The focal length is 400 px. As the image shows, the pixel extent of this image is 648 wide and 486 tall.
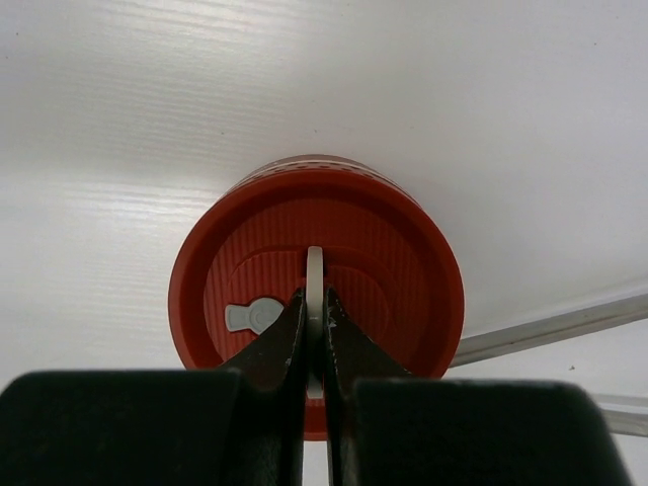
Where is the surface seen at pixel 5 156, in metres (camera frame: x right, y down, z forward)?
(-0.157, -0.044, 0.193)

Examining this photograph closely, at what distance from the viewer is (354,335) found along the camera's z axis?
0.104 m

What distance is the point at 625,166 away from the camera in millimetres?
205

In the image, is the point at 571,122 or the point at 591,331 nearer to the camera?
the point at 571,122

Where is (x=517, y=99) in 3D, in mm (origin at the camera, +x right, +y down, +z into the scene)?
(95, -72, 192)

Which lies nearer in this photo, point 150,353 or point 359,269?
point 359,269

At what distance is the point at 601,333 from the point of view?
0.239 m

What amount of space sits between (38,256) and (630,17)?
316mm

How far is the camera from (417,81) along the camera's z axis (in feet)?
0.617

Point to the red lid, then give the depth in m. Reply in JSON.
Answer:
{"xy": [316, 294], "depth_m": 0.135}

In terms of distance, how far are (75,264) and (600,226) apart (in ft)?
0.944

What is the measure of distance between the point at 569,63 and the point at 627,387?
0.206m

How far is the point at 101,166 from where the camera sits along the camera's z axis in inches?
7.74

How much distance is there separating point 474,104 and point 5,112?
0.225m

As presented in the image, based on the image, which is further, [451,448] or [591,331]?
[591,331]

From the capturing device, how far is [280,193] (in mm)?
150

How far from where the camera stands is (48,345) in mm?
229

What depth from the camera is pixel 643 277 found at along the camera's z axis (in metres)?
0.227
